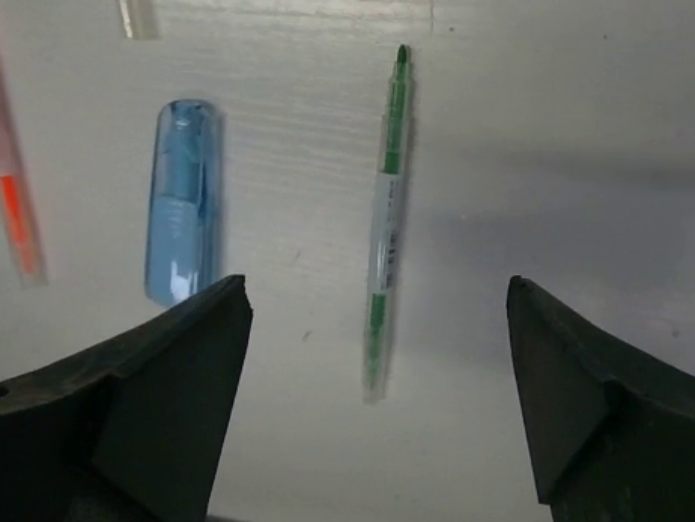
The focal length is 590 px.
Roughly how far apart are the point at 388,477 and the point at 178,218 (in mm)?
145

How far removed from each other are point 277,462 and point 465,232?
5.60 inches

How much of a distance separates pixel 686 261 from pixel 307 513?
203mm

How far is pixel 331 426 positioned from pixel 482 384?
0.231 feet

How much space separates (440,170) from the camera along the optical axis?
0.214 meters

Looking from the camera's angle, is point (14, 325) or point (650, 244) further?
point (14, 325)

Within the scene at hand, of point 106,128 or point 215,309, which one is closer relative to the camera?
point 215,309

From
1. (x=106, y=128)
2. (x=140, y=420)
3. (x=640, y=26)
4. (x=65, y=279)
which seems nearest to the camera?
(x=140, y=420)

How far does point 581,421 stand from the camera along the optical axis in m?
0.090

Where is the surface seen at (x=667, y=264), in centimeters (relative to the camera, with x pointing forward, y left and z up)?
(20.6, -11.6, -0.1)

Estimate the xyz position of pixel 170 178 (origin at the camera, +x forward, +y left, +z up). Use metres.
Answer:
(0.229, 0.067, 0.032)

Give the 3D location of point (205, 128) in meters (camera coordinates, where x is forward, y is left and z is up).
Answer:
(0.224, 0.053, 0.050)

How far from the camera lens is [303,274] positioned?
9.59 inches

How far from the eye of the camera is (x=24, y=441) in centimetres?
6.8

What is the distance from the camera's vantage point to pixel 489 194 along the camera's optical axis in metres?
0.213

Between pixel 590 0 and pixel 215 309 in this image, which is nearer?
pixel 215 309

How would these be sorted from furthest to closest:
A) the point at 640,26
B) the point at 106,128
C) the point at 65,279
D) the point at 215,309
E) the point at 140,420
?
the point at 65,279, the point at 106,128, the point at 640,26, the point at 215,309, the point at 140,420

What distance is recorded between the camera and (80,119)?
24.3 cm

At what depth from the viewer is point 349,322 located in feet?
0.808

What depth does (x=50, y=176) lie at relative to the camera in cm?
25.6

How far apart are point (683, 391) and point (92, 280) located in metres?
0.249

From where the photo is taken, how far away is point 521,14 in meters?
0.188

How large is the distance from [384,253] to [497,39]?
0.293ft
